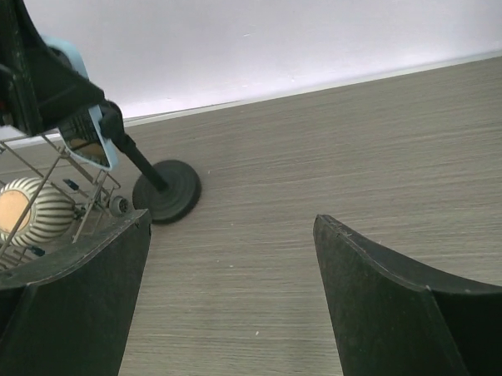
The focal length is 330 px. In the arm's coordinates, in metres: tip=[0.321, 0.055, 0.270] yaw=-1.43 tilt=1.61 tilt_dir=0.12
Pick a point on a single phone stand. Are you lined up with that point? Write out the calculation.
Single phone stand: at (167, 193)
Going straight down, the gripper lands at: (316, 360)
Error right in the image ≈ -0.185 m
Error up in the image ≈ 0.242 m
Image right, in the arm's axes = (cos(yaw), sin(yaw)) = (cos(-1.43), sin(-1.43)) = (0.140, -0.990)
Image up, in the arm's axes = (-sin(yaw), cos(yaw)) = (0.990, 0.140)
Move = error right * image right + error up * image up = -0.185 * (0.140, -0.990) + 0.242 * (0.990, 0.140) = (0.214, 0.217) m
Target = tip + move = (0.321, 0.055) + (0.214, 0.217) = (0.535, 0.272) m
Distance to move = sqrt(0.214^2 + 0.217^2) = 0.305 m
Lined up (within 0.02 m)? 0.305 >= 0.02, so no
